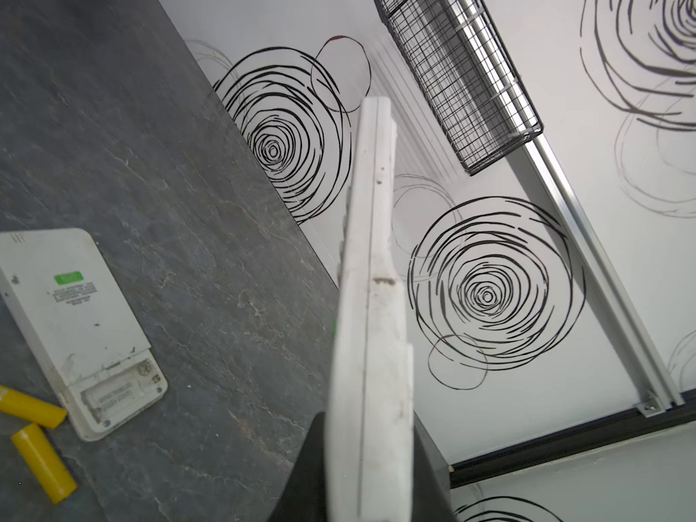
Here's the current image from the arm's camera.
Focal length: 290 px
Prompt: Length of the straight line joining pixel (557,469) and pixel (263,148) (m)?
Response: My estimate is 0.826 m.

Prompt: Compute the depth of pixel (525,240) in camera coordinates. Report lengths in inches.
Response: Pixel (525,240) sits about 20.3 in away.

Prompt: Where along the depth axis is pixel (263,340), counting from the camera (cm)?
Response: The depth is 35.9 cm.

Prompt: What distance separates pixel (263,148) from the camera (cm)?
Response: I'd say 60.8 cm.

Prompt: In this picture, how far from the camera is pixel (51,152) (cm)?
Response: Around 26.2 cm.

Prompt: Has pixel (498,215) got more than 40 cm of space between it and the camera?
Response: Yes

